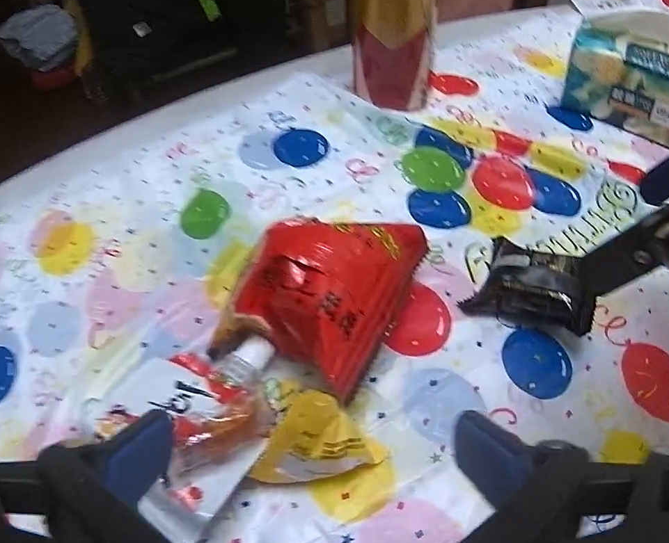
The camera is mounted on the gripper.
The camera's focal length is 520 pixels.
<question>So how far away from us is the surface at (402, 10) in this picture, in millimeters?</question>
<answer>352 millimeters.</answer>
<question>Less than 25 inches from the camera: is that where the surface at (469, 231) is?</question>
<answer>Yes.</answer>
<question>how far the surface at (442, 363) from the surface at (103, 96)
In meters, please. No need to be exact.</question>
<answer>2.05 meters.</answer>
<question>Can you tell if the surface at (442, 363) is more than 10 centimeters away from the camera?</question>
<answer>Yes.</answer>
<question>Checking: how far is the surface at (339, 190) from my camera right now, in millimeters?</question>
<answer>358 millimeters.</answer>
